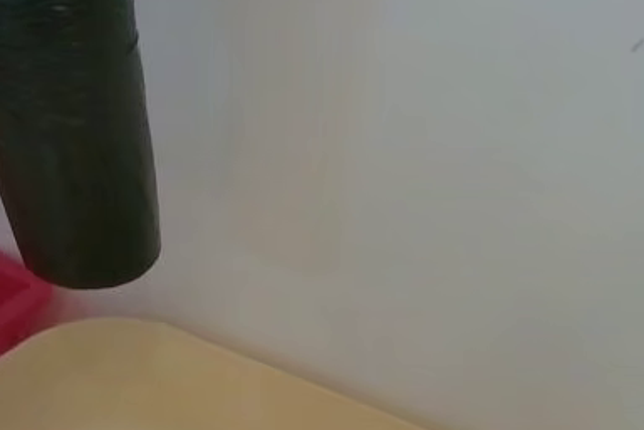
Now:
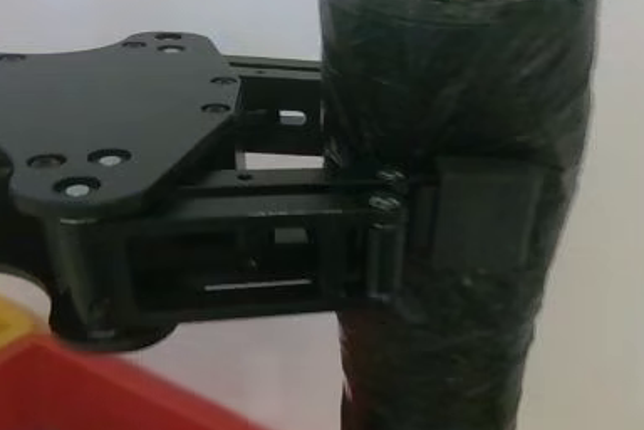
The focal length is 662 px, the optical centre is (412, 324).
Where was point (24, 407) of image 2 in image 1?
out of view
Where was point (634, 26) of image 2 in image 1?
out of view
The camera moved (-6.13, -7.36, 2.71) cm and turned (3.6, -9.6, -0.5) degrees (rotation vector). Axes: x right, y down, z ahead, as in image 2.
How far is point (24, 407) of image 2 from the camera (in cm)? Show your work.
Same point in image 1: out of view, so can't triangulate
Estimated depth ≈ 38.1 cm
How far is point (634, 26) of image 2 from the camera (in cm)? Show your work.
Same point in image 1: out of view, so can't triangulate
Estimated depth ≈ 21.7 cm
